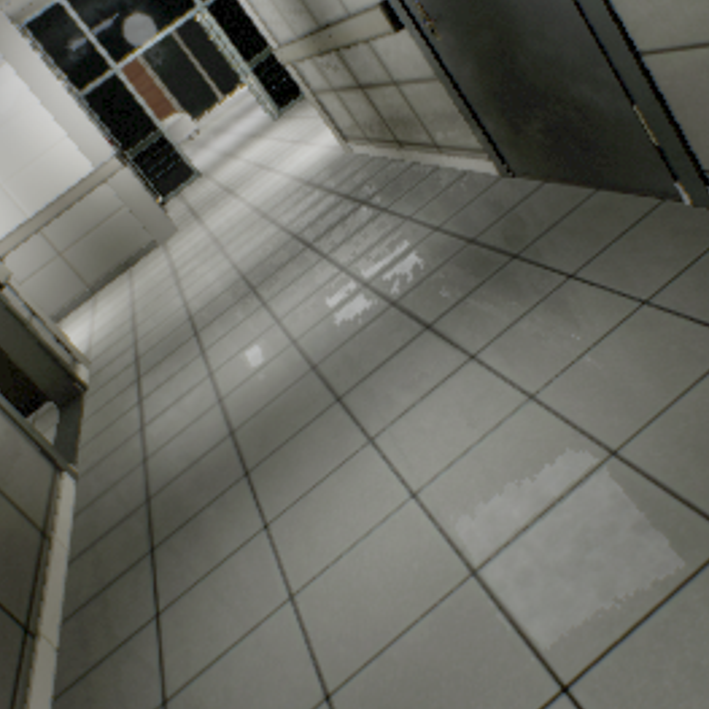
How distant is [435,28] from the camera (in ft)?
13.4

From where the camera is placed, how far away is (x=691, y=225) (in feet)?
10.1

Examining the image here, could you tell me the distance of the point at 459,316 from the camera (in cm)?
367

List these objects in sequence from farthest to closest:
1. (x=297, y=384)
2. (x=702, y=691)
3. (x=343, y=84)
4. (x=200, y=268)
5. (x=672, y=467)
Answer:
(x=200, y=268) → (x=343, y=84) → (x=297, y=384) → (x=672, y=467) → (x=702, y=691)

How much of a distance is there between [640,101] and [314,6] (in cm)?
334

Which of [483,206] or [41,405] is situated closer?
[483,206]

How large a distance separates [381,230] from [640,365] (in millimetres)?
2919

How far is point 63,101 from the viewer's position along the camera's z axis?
378 inches

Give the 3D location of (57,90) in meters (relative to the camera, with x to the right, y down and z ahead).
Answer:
(-3.34, -3.01, 9.56)

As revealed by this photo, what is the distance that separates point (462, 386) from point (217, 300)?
3610 millimetres

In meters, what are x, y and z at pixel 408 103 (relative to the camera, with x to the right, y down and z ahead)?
(0.35, -1.62, 5.39)

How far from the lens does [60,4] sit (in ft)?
40.3

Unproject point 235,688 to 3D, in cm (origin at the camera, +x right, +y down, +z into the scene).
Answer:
(-35, 96, 262)

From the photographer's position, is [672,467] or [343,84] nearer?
[672,467]

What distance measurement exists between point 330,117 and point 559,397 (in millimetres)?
5439

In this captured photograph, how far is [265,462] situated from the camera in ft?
12.2

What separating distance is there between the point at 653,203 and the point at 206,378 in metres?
2.79

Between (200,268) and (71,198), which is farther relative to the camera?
(71,198)

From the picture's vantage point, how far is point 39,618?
3618mm

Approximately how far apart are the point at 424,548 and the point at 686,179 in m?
1.64

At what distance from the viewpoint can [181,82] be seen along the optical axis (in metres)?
25.4

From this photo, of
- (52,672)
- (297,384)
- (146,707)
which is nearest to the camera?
(146,707)

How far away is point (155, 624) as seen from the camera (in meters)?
3.22
